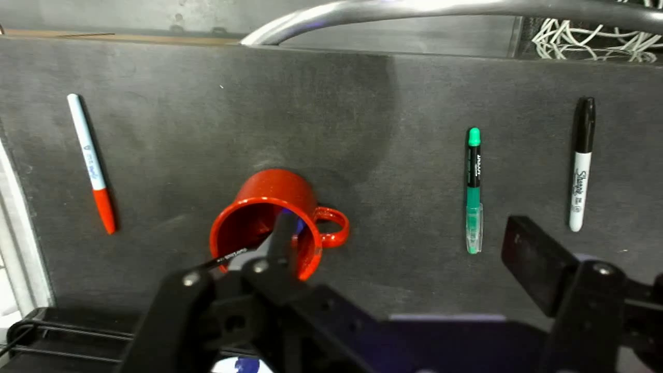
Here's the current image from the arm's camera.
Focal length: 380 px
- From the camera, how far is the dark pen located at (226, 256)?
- about 31.8cm
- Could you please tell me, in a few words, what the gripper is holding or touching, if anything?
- Possibly the mug or its contents; contact is unclear.
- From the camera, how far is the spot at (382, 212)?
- about 38.6cm
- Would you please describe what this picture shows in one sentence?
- A black robotic gripper is over a dark gray surface where a red mug lies on its side with items inside it, with a red-capped marker to the left and a green pen and a black-capped marker to the right.
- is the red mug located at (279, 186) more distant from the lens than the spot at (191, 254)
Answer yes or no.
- no
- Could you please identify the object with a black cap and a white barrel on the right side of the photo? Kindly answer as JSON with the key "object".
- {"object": "marker"}
